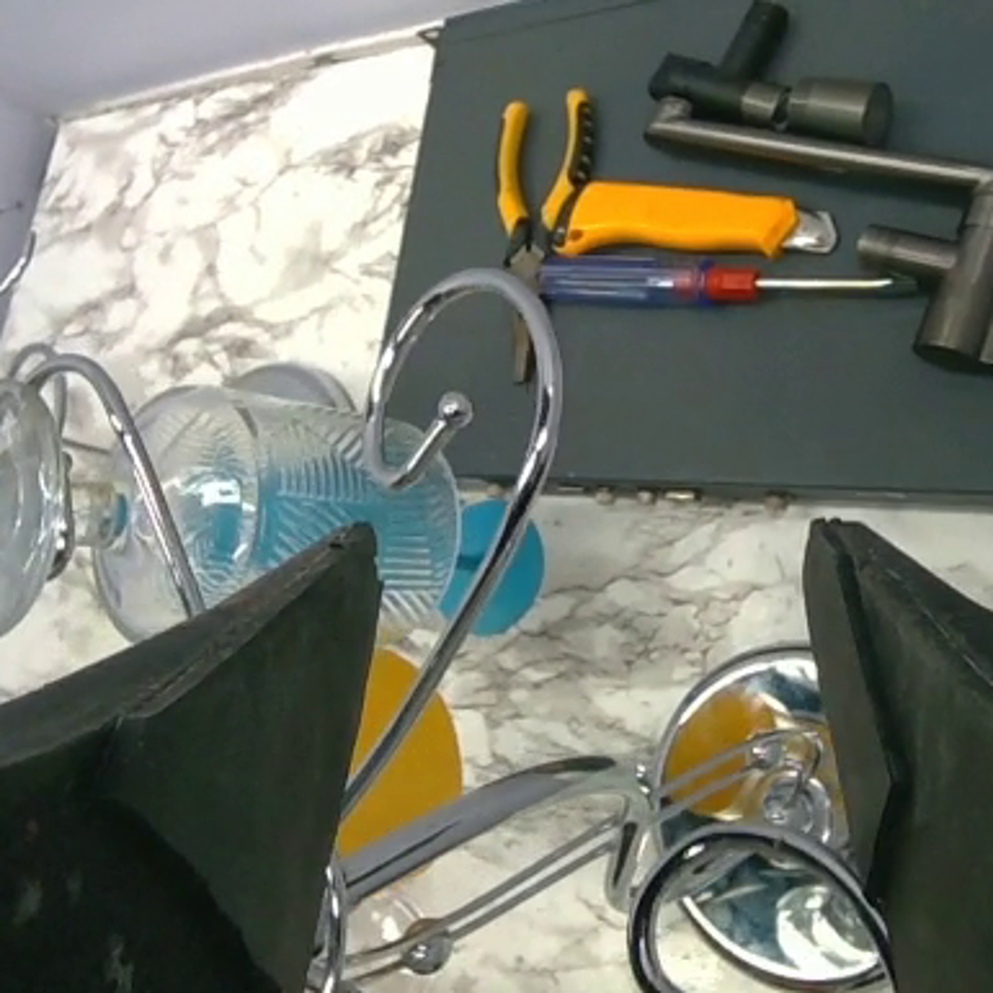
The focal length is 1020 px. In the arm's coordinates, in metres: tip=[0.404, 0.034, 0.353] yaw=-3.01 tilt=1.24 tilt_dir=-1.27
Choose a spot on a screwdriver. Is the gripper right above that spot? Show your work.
Screwdriver: pixel (581, 279)
Where the gripper would land: (983, 682)
Error right in the picture ≈ -0.161 m
Error up in the picture ≈ 0.200 m
Picture right, in the arm's axes = (cos(yaw), sin(yaw)) = (cos(-3.01), sin(-3.01)) = (-0.991, -0.131)
Picture up, in the arm's axes = (-sin(yaw), cos(yaw)) = (0.131, -0.991)
Move = error right × picture right + error up × picture up = -0.161 × (-0.991, -0.131) + 0.200 × (0.131, -0.991) = (0.186, -0.177) m
Target = tip + move = (0.404, 0.034) + (0.186, -0.177) = (0.590, -0.143) m
Distance to move = √(0.186² + (-0.177)²) = 0.257 m
Lined up (within 0.02 m)? 0.257 ≥ 0.02, so no
